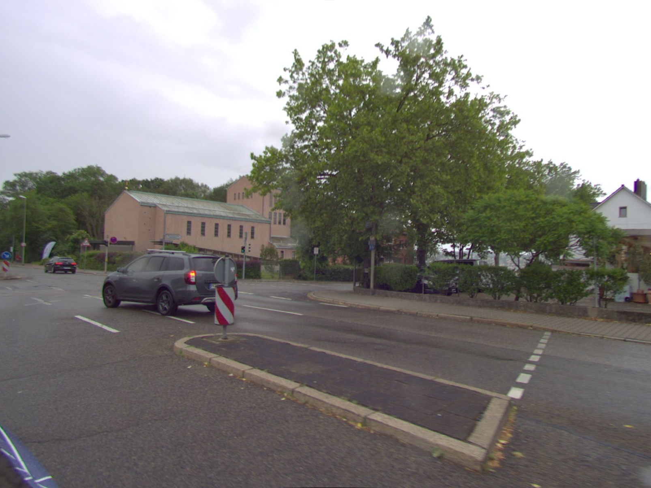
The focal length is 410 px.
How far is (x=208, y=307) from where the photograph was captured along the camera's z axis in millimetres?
11277

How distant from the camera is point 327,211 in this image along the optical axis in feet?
58.4

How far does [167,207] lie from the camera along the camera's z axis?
65.5 m

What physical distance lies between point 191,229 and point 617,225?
62286 millimetres

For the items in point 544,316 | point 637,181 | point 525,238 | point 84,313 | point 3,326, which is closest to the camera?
point 3,326

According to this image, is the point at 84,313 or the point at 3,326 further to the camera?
the point at 84,313

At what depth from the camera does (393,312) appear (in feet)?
41.6

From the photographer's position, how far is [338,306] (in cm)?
1406

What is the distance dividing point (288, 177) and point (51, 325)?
1225 centimetres

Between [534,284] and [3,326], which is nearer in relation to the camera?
[3,326]

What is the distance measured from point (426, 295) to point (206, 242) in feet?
191

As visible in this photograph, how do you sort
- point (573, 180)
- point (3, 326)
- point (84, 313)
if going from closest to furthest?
point (3, 326) < point (84, 313) < point (573, 180)

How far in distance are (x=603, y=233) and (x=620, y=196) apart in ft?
93.0

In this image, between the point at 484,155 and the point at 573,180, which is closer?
the point at 484,155

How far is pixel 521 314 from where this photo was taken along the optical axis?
11695 millimetres

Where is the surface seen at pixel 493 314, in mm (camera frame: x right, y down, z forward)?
(4853, 1970, 11668)

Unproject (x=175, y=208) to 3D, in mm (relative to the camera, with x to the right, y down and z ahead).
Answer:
(-24232, -5539, 66002)

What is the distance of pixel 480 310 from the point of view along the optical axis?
40.3ft

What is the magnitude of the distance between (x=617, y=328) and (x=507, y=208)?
5.93 meters

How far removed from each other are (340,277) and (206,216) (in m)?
32.4

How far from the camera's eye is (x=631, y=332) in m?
9.14

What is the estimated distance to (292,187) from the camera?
60.7 feet

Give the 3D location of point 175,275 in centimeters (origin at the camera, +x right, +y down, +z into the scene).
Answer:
(-359, 74, 980)
